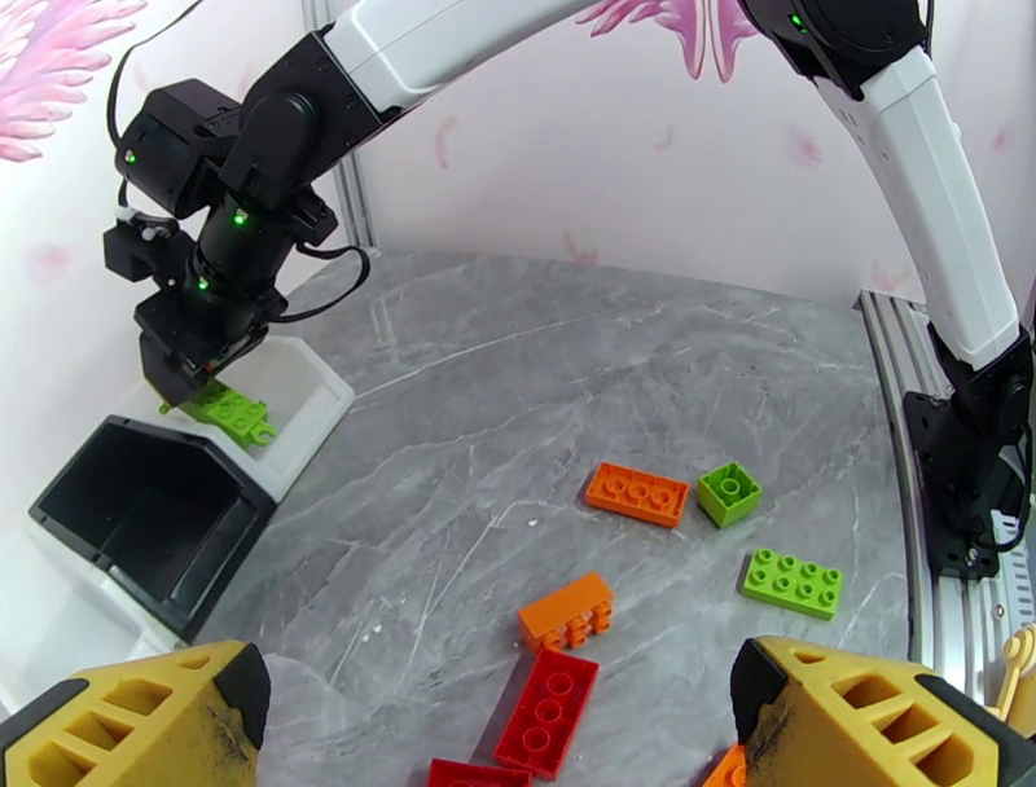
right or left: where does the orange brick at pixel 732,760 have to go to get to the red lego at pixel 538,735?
Left.
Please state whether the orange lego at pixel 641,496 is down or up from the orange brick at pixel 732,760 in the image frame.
Up.
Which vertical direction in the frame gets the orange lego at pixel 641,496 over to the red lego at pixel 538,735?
Down.
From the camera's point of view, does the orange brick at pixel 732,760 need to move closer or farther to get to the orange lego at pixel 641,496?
Farther.
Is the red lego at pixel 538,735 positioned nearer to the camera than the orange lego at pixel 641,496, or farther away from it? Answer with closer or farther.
Closer.
